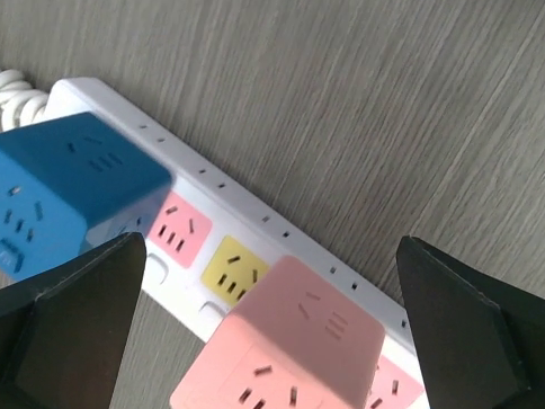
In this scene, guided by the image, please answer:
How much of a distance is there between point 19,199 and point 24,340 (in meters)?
0.115

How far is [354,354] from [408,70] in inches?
4.93

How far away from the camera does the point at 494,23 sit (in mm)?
180

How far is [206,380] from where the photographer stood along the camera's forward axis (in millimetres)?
172

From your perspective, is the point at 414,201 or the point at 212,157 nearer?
the point at 414,201

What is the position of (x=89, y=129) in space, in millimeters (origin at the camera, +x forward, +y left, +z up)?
(208, 86, 36)

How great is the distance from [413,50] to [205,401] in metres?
0.173

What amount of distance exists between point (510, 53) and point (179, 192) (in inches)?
6.39

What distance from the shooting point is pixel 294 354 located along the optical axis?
155 mm

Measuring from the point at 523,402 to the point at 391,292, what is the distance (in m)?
0.157

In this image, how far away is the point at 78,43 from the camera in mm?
263

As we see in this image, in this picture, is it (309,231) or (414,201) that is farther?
(309,231)

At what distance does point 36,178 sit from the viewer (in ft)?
0.555

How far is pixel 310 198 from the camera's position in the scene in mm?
233

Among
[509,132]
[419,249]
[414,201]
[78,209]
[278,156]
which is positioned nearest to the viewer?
[419,249]

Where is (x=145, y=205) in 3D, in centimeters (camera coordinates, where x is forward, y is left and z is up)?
(20.6, 5.9, 0.0)

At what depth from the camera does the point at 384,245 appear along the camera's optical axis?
8.82 inches

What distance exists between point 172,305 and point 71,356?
150 mm

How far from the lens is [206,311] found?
0.237 m

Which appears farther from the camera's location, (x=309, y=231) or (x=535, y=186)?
(x=309, y=231)

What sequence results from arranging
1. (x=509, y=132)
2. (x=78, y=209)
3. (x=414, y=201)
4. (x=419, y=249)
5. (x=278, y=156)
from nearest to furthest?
(x=419, y=249) < (x=78, y=209) < (x=509, y=132) < (x=414, y=201) < (x=278, y=156)

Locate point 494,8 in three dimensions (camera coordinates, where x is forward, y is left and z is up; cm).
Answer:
(17.8, -9.3, 8.1)

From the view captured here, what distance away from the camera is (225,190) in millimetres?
224
